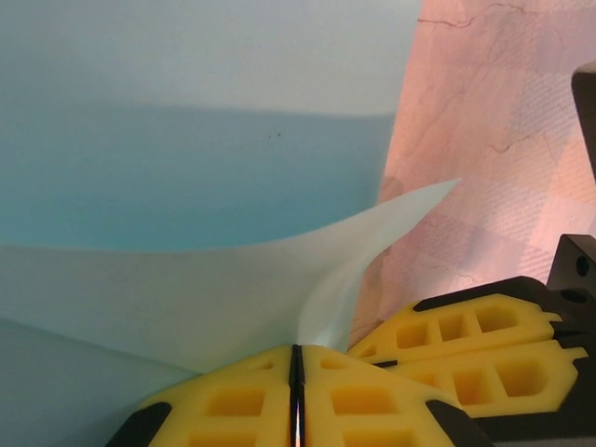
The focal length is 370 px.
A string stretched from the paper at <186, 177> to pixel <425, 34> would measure 6.8 cm.
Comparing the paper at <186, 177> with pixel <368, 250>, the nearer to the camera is the paper at <186, 177>.
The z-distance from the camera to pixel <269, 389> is 6.7 cm.
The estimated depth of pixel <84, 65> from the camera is 4.3 cm.
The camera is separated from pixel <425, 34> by 8.7 cm.
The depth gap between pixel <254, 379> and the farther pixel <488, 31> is 3.7 cm.
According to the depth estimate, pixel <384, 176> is 9.5 cm from the camera.
